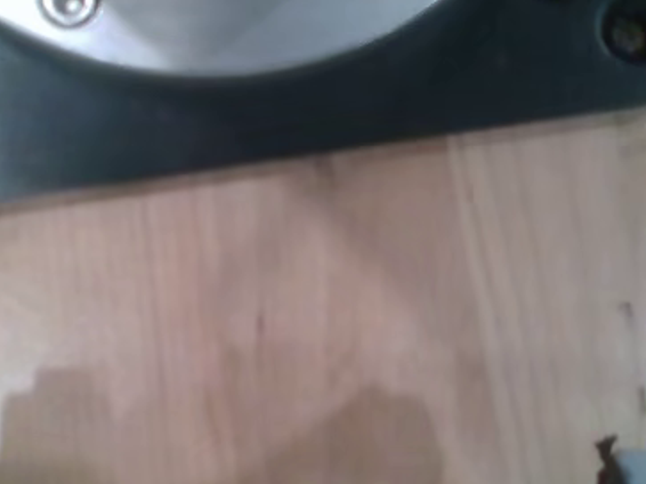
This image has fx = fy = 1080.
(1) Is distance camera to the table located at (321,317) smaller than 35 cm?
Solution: yep
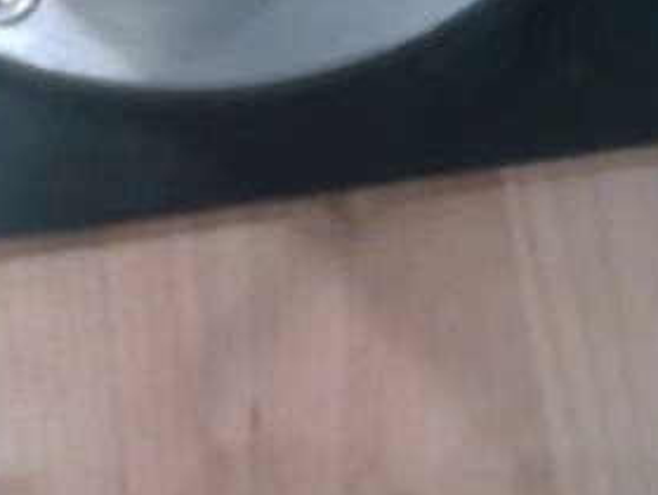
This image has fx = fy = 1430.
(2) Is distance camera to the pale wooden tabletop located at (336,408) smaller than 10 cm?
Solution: nope
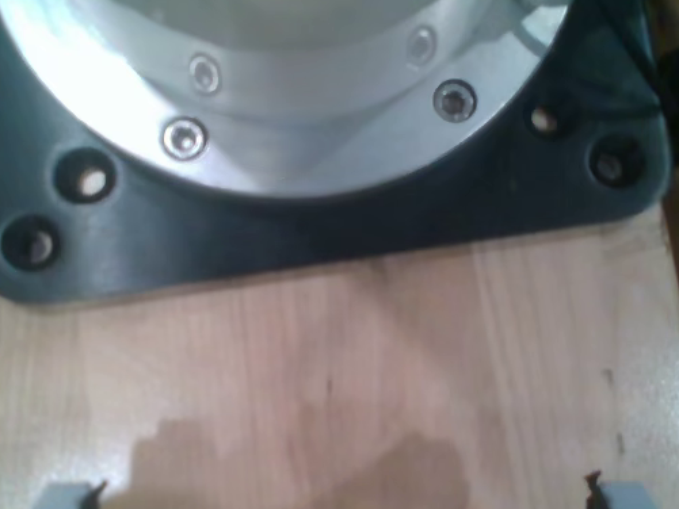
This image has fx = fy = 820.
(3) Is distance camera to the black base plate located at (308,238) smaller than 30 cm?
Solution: yep
